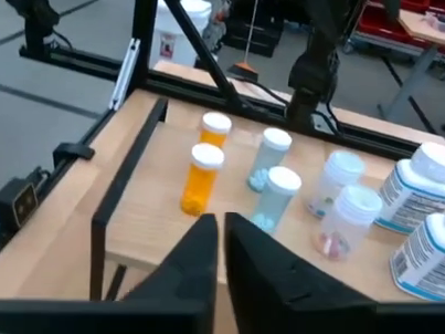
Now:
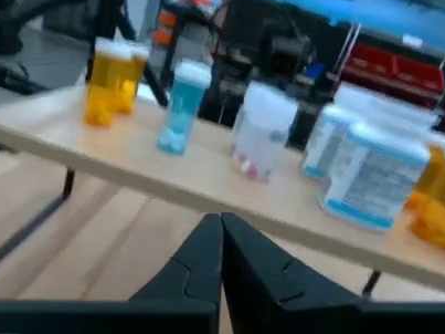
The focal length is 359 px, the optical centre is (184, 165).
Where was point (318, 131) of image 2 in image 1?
[396, 192]
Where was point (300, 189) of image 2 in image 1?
[374, 255]
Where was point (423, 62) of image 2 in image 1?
out of view
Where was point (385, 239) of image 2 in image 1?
out of view
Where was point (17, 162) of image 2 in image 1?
[95, 171]
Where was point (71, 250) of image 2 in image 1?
hidden
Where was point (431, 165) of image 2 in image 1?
out of view
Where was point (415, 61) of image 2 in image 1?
out of view
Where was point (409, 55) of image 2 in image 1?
out of view
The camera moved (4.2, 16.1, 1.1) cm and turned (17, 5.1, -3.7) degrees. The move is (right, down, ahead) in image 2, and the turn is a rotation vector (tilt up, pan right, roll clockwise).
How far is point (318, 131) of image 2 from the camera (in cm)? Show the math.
Match in image 1: (396, 192)
Lens distortion: small
Without the rotation = (396, 192) rotated by (-17, -5.1, 3.7) degrees = (363, 314)
Parallax in y = 314 − 131 = 183 px
Pixels from centre = 314 − 165 = 149 px
Depth = (focal length × move down − pixels from centre × move ahead) / parallax = (359 × 16.1 − 149 × 1.1) / 183 = (5779.9 − 163.9) / 183 = 5616 / 183 = 30.7 cm
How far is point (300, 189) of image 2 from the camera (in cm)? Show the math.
Match in image 1: (374, 255)
Lens distortion: small
Without the rotation = (374, 255) rotated by (-17, -5.1, 3.7) degrees = (347, 387)
Parallax in y = 387 − 189 = 198 px
Pixels from centre = 387 − 165 = 222 px
Depth = (focal length × move down − pixels from centre × move ahead) / parallax = (359 × 16.1 − 222 × 1.1) / 198 = (5779.9 − 244.2) / 198 = 5535.7 / 198 = 28.0 cm
